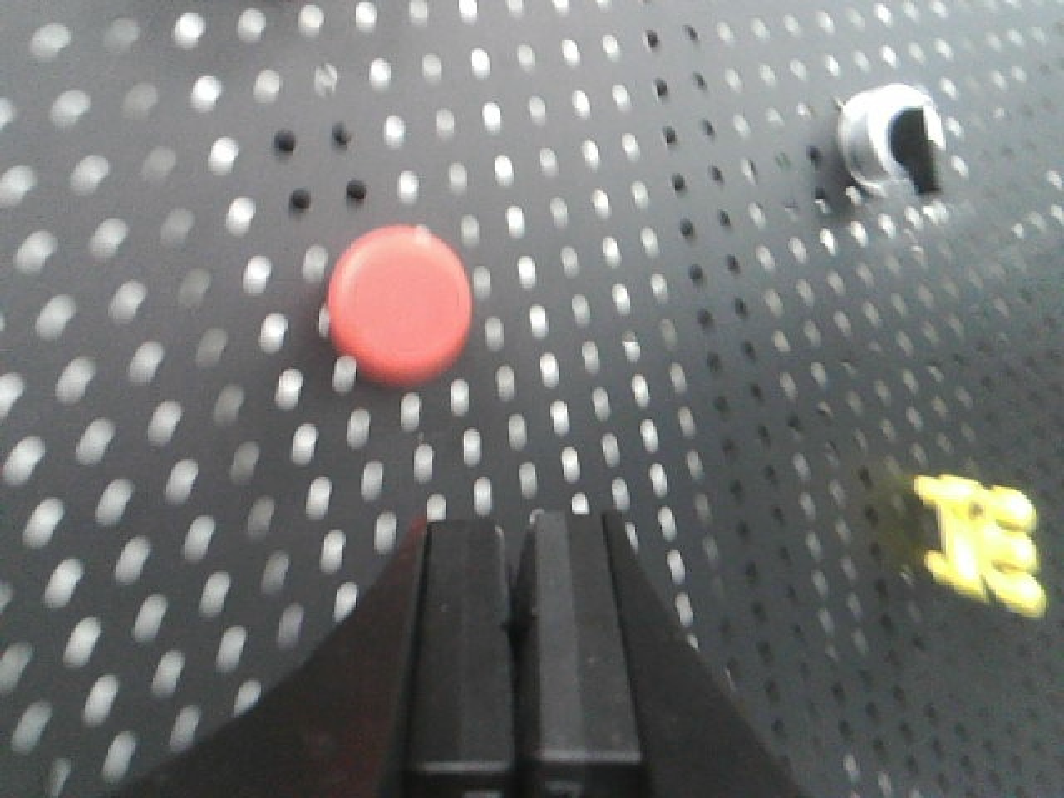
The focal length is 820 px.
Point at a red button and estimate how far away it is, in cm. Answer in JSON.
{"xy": [399, 306], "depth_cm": 22.4}
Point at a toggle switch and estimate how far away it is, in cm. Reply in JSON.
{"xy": [891, 143], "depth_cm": 30.9}
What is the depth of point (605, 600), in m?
0.093
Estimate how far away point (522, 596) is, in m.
0.099
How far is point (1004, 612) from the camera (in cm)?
38.4
